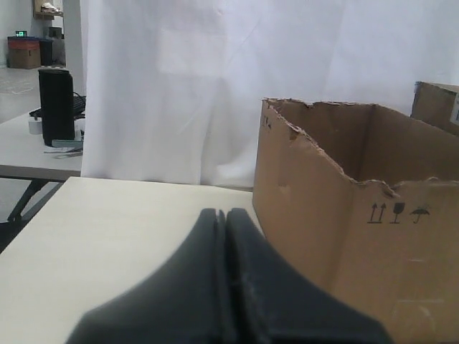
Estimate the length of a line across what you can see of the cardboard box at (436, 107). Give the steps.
True span ≈ 5.9 cm
Endpoints: (434, 125), (439, 84)
Span in the image = sqrt((439 - 434)^2 + (125 - 84)^2) = 41 px
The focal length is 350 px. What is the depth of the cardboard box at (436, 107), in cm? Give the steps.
Depth = focal length * true span / span in the image = 350 * 5.9 / 41 = 50.4 cm
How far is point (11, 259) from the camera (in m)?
0.43
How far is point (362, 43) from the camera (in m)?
0.63
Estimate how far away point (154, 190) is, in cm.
64.5
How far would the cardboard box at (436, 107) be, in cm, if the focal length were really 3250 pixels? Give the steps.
Depth = focal length * true span / span in the image = 3250 * 5.9 / 41 = 467.7 cm
